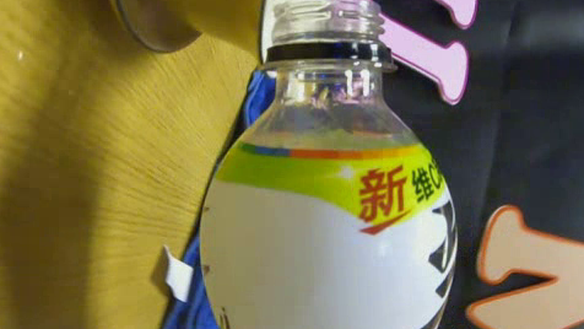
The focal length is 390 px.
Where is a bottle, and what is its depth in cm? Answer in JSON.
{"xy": [325, 233], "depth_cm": 7.2}
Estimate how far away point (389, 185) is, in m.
0.075
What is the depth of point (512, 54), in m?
0.638
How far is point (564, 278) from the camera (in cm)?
48.9
